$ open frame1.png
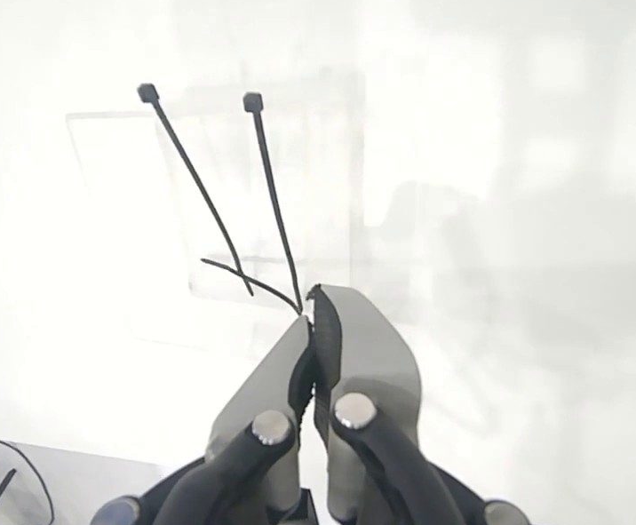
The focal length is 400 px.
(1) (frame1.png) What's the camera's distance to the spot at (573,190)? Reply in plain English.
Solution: 13.6 centimeters.
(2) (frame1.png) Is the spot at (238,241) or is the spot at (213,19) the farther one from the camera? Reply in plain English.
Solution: Looks like the spot at (238,241).
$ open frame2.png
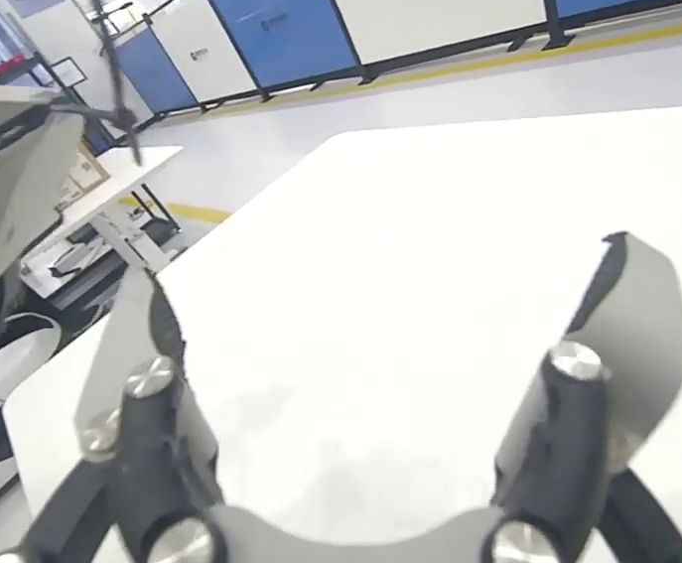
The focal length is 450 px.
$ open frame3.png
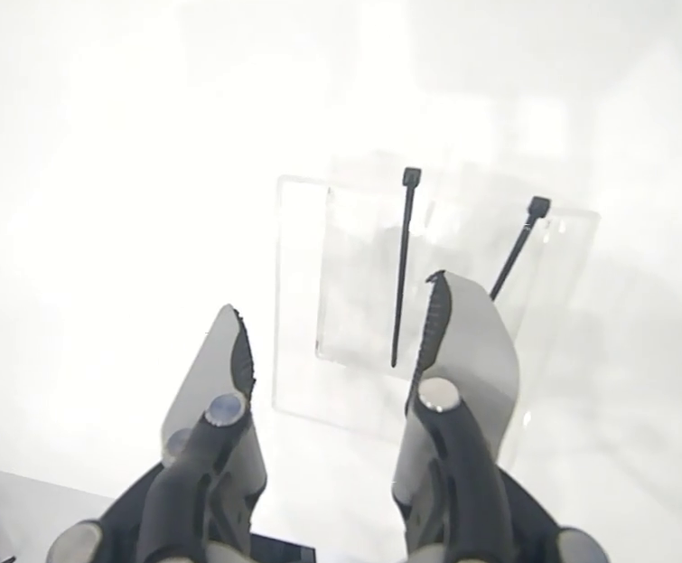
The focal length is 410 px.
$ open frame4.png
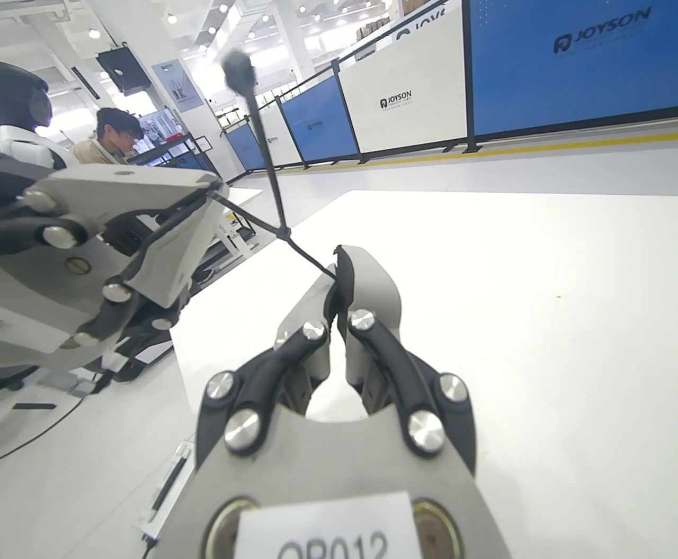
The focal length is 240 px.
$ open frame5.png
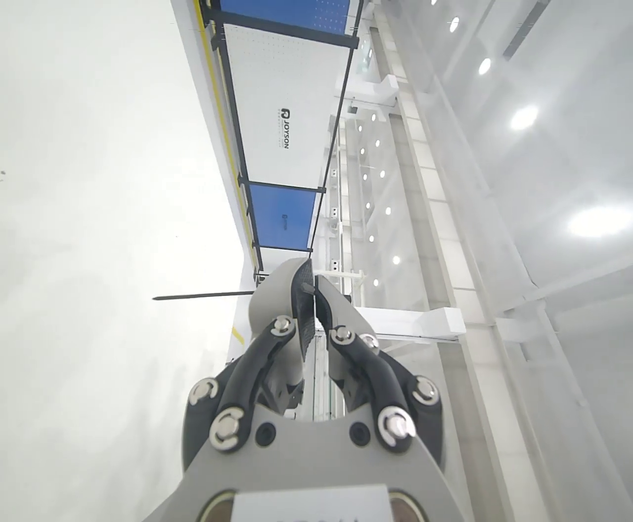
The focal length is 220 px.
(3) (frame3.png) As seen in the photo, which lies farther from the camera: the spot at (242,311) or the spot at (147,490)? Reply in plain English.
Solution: The spot at (242,311) sits farther back.
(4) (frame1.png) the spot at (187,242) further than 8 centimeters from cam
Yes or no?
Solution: yes
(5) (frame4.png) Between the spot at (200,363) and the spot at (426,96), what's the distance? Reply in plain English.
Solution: Somewhere around 232.9 centimeters.
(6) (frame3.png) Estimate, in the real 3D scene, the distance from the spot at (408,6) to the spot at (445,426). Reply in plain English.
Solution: It's about 13.8 centimeters.
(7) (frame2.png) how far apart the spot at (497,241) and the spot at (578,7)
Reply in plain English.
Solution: 209.8 centimeters
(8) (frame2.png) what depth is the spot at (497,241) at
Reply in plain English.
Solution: Somewhere near 36.4 centimeters.
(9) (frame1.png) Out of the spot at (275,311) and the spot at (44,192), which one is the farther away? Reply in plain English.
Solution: The spot at (44,192) sits farther back.
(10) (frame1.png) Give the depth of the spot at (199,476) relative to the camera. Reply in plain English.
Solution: Looks like 7.0 centimeters.
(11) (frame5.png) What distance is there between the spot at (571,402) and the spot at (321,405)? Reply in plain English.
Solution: I get 351.6 centimeters.
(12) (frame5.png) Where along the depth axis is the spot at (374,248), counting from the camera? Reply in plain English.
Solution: Approximately 495.0 centimeters.
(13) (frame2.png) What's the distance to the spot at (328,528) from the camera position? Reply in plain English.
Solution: 26.2 centimeters, roughly.
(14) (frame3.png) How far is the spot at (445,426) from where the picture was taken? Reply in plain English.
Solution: Close to 7.6 centimeters.
